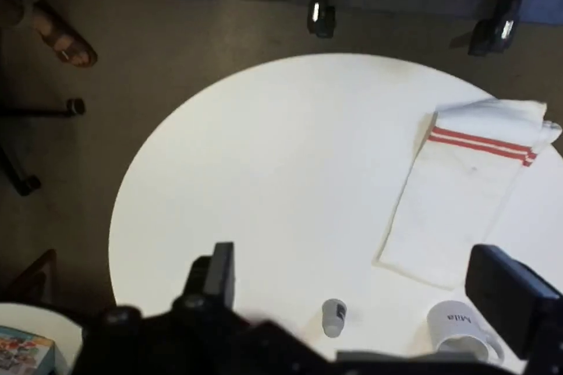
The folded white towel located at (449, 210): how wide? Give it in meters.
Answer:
0.153m.
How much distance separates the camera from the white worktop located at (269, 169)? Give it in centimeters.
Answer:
75.9cm.
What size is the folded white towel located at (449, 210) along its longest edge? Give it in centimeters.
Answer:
32.4cm.
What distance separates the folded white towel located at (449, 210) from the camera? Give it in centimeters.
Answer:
69.4cm.
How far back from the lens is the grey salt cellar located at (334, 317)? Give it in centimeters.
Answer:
77.3cm.
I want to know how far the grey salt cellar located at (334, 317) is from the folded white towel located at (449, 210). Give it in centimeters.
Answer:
27.2cm.
